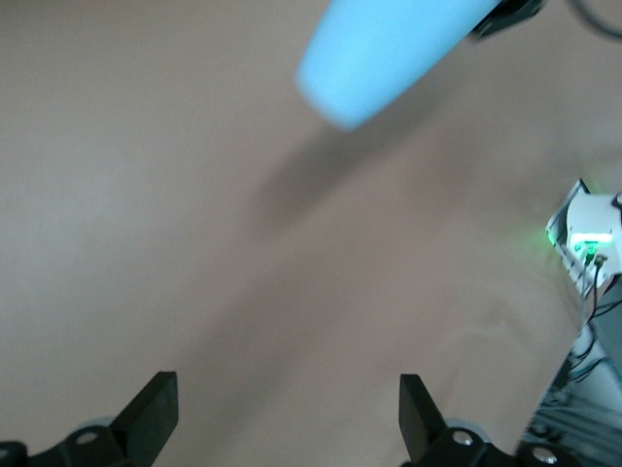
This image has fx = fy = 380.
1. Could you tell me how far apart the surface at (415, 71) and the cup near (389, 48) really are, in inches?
Roughly 1.4 in.
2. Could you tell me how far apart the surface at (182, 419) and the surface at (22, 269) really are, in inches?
Roughly 10.6 in.
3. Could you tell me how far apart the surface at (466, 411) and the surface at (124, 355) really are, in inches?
Roughly 24.2 in.
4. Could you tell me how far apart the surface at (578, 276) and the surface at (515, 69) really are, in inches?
Roughly 20.2 in.
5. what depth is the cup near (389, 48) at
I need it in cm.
Roughly 30.6 cm.
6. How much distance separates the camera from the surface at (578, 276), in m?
Roughly 0.906 m.
